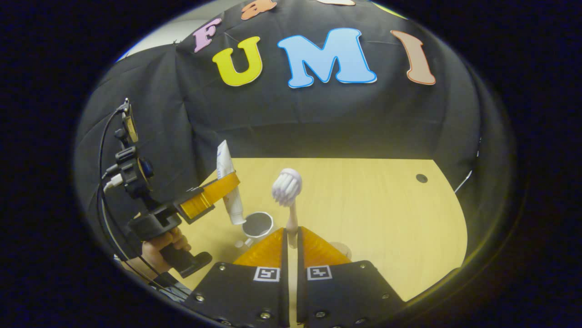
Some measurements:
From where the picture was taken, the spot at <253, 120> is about 30 inches away.
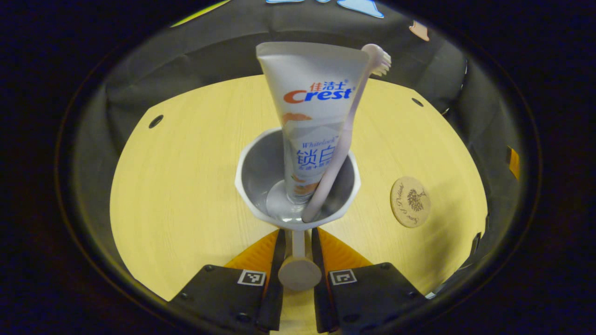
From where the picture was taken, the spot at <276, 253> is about 4 inches away.
